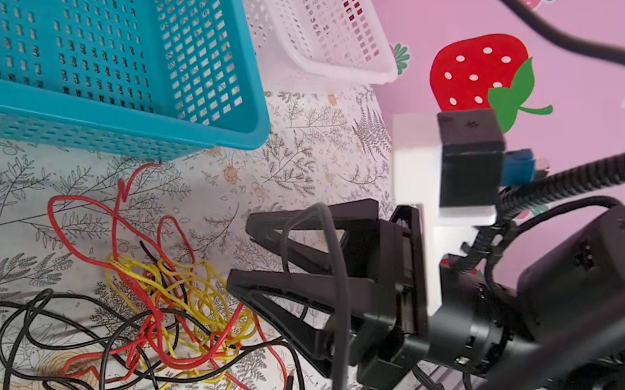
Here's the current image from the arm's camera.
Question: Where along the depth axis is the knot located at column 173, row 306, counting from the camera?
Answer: 344 mm

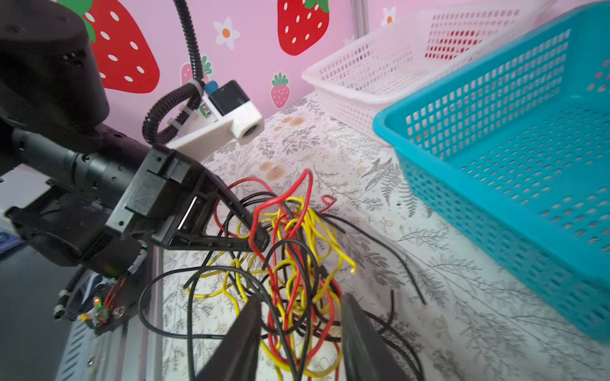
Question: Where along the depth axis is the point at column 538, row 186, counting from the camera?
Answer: 240 mm

